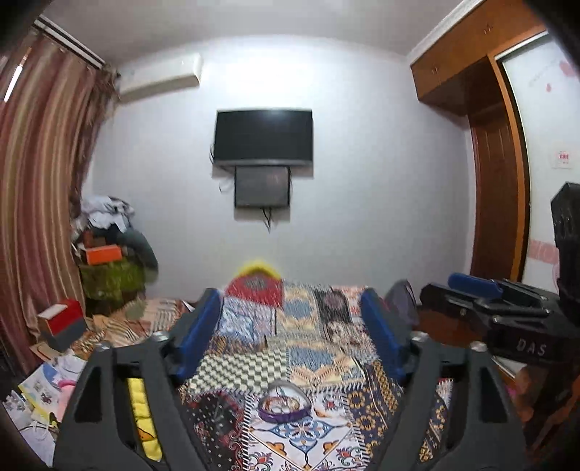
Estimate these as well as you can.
line length the patchwork bedspread at 308,348 to the television at 262,137: 4.6 ft
the television at 262,137 z distance from camera: 4.9 ft
pixel 338,287 or pixel 211,113 nearer camera: pixel 338,287
the purple heart-shaped tin at 285,404 depth: 1.1 ft
larger camera distance pixel 104,229 or the patchwork bedspread at 308,348: pixel 104,229
shallower of pixel 247,333 and pixel 355,117: pixel 247,333
true distance pixel 355,117 to the purple heart-shaped tin at 285,404: 6.2 ft
pixel 380,246 camera range: 5.7 ft
